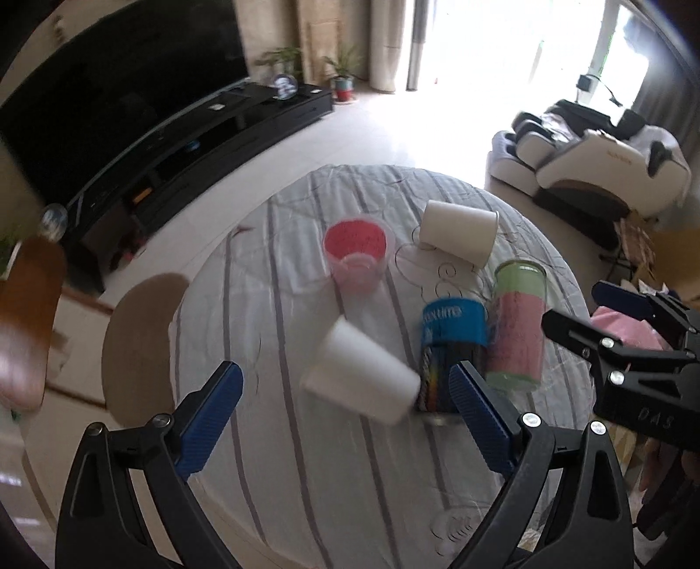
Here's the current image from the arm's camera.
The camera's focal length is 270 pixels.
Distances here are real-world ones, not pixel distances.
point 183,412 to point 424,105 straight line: 2595 mm
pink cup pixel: 359,258
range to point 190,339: 268 mm
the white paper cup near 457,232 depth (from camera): 276 mm
